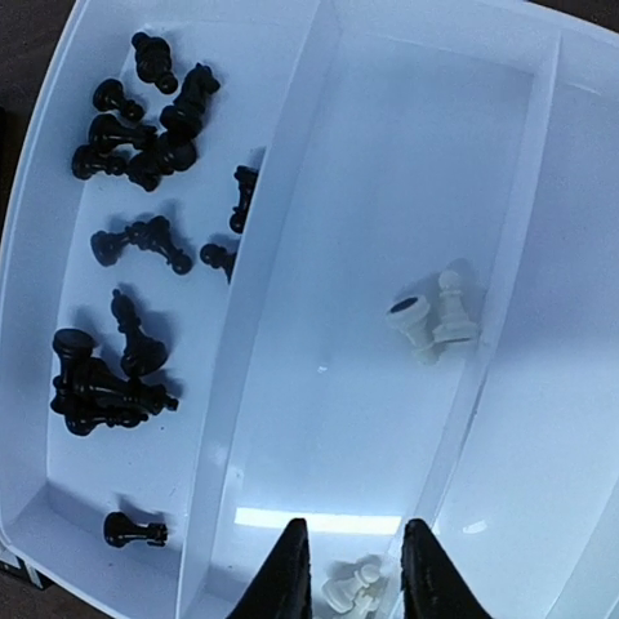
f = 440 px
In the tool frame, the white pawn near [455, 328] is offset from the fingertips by 3.4 cm to the right, 2.3 cm up and 6.7 cm forward.
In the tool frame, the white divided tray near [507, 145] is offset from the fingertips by 5.7 cm to the right, 8.3 cm up and 9.8 cm forward.
